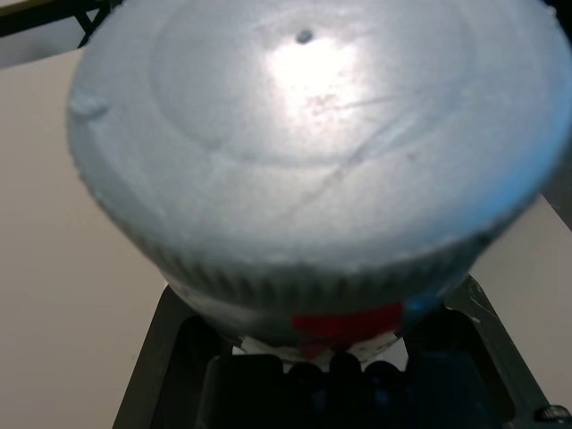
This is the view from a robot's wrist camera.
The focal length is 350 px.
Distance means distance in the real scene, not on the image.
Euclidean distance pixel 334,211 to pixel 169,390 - 56 millimetres.
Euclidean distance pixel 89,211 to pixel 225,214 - 294 millimetres.
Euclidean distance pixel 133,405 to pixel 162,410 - 5 millimetres.
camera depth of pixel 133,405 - 67 millimetres.
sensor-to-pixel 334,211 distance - 43 millimetres.
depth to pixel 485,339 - 75 millimetres.
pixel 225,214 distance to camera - 43 millimetres.
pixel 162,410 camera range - 68 millimetres.
